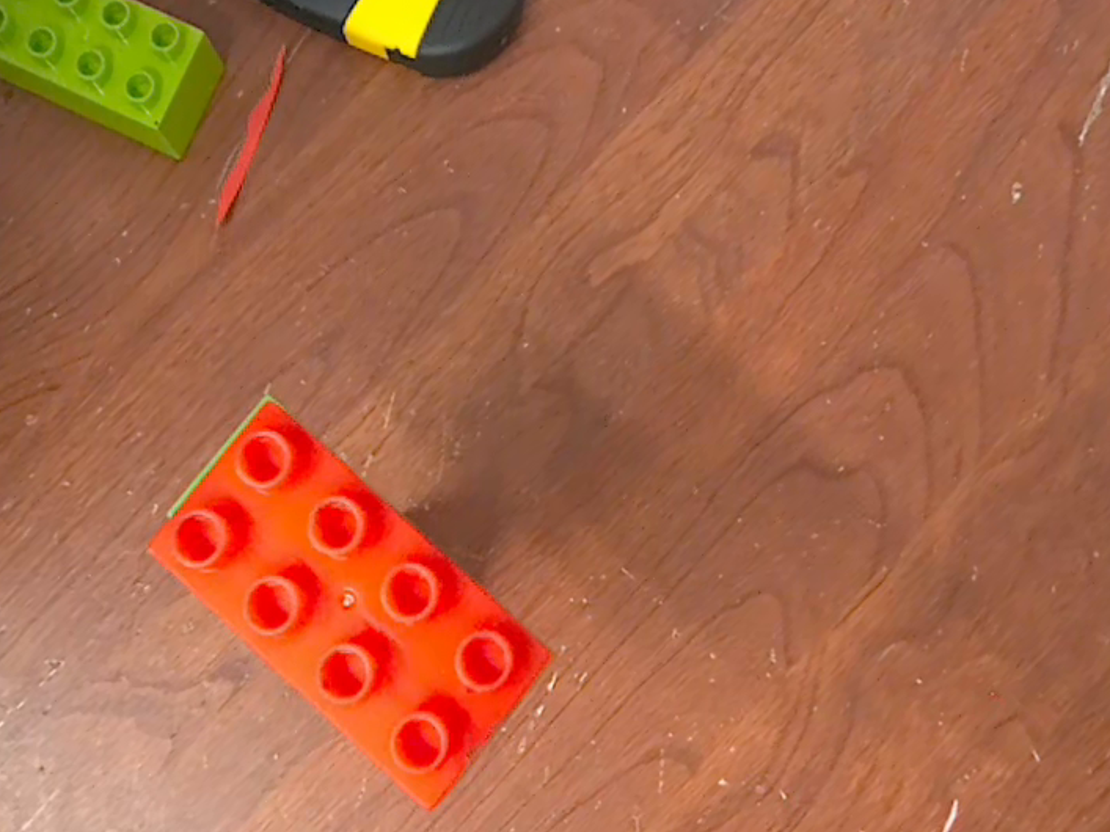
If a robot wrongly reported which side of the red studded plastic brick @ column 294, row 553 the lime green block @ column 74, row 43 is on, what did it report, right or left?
right
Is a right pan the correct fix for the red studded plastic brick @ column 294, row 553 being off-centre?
no
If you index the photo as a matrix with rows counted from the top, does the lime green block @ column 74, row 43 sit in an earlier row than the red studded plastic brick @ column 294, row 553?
yes
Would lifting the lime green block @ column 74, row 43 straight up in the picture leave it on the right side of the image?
no
